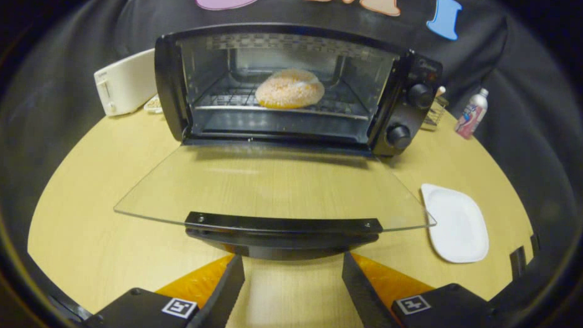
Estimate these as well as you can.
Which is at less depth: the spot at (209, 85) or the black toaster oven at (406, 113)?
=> the black toaster oven at (406, 113)
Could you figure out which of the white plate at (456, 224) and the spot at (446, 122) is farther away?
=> the spot at (446, 122)
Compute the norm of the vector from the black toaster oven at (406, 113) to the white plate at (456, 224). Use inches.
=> approx. 7.6 in
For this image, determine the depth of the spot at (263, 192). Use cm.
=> approx. 23.6 cm
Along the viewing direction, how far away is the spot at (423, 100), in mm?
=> approx. 189 mm
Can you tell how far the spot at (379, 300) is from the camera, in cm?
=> approx. 6.9 cm
